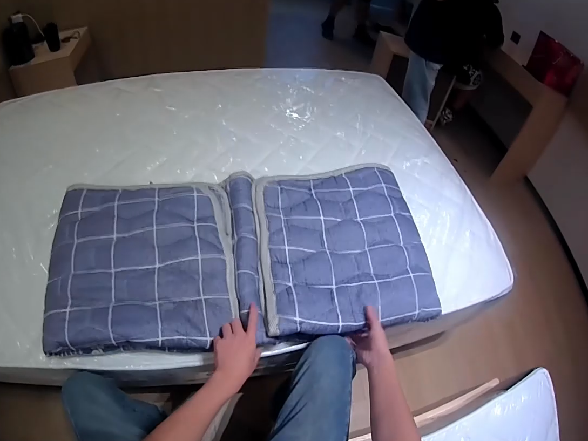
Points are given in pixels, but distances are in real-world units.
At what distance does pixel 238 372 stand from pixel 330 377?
169 millimetres

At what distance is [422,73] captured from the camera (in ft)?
4.247

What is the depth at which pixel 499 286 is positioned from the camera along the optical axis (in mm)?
857

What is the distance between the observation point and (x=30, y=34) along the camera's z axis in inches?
46.37

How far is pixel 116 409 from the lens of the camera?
47.9cm

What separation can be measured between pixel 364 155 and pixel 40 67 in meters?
1.621

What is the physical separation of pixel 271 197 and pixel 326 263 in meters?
0.205

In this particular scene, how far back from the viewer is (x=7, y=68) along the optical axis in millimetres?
1092

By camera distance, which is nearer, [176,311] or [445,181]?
[176,311]

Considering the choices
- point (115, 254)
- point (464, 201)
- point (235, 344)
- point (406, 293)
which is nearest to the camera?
point (235, 344)

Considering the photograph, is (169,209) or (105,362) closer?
(105,362)

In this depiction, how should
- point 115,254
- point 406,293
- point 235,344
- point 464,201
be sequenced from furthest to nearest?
point 464,201, point 406,293, point 115,254, point 235,344

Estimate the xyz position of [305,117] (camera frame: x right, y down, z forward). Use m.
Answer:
(0.049, -0.350, 1.105)

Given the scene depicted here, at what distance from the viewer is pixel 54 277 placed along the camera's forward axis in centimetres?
55.9

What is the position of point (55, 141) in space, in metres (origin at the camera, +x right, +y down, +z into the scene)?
(-0.755, -0.264, 0.846)

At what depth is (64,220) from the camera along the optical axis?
63.4cm

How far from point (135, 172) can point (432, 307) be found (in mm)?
821

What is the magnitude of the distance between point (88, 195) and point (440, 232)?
948 mm

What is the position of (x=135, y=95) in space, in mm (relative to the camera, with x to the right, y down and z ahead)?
(-559, -463, 1048)

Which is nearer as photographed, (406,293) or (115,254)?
(115,254)

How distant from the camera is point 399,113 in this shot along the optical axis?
1.257m

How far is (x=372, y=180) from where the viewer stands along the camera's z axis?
0.851 m

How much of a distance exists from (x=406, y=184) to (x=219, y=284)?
652 millimetres
